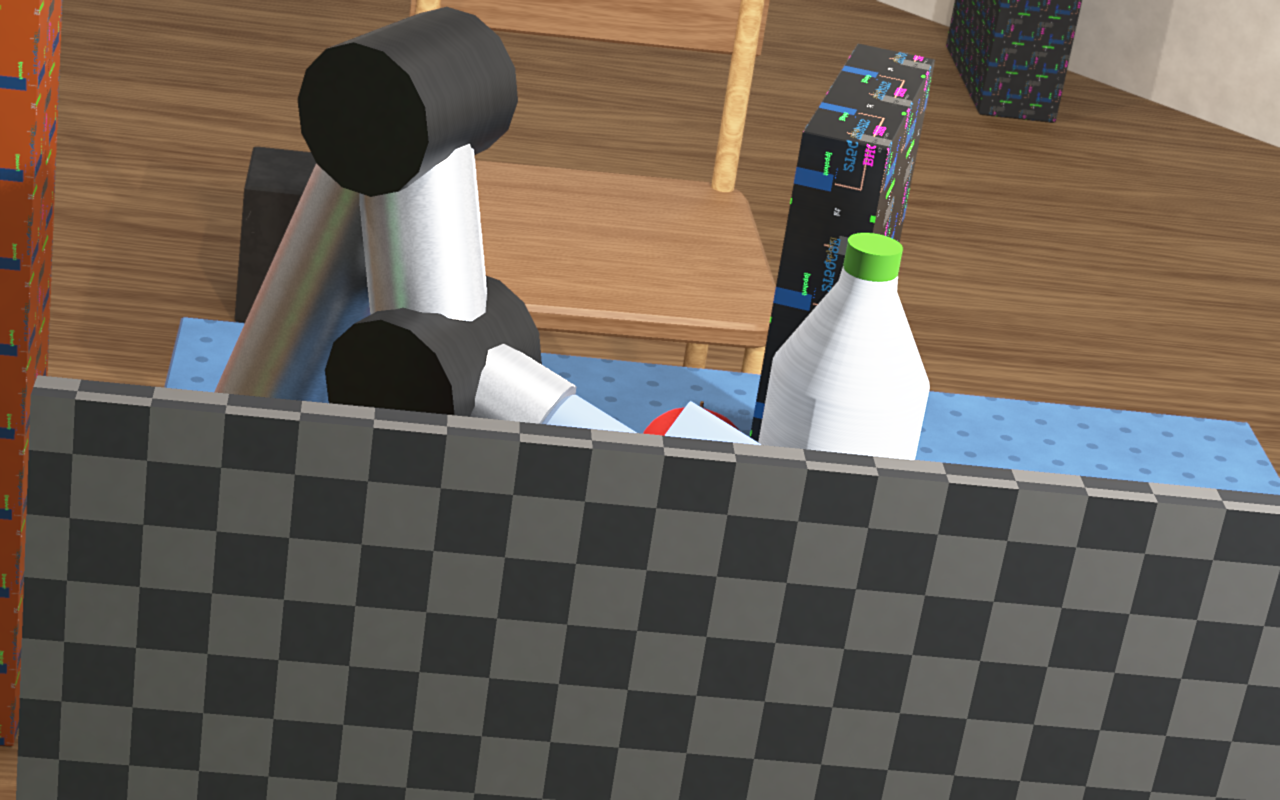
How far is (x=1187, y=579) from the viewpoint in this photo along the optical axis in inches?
48.98

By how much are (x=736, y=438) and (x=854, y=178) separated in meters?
0.257

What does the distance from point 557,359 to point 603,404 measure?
0.075 m

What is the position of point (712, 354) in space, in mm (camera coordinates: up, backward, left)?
(67, -3858, -107)

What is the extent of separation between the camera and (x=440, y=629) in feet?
4.049

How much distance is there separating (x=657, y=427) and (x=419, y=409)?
411mm

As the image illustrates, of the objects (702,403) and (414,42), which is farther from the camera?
(702,403)

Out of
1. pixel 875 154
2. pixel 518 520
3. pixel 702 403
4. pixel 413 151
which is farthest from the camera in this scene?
pixel 702 403

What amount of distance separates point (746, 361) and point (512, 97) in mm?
1499

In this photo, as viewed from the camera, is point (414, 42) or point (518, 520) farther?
point (414, 42)

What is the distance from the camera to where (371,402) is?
1365mm

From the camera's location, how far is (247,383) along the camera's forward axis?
1.455m

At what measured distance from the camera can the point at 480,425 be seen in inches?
47.28

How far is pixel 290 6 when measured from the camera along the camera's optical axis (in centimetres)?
501.8

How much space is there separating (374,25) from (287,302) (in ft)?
11.937

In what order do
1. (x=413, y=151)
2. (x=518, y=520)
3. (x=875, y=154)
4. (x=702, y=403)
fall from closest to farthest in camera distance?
(x=518, y=520), (x=413, y=151), (x=875, y=154), (x=702, y=403)

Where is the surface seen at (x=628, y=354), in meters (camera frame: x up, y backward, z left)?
(0.067, -3.819, 0.017)

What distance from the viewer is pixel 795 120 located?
15.833ft

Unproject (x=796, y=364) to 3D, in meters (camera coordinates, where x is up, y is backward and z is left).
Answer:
(0.019, -1.428, -0.086)

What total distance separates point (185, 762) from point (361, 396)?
0.720 feet

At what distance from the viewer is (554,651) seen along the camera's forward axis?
1.243 metres

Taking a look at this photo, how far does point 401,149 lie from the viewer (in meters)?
1.334
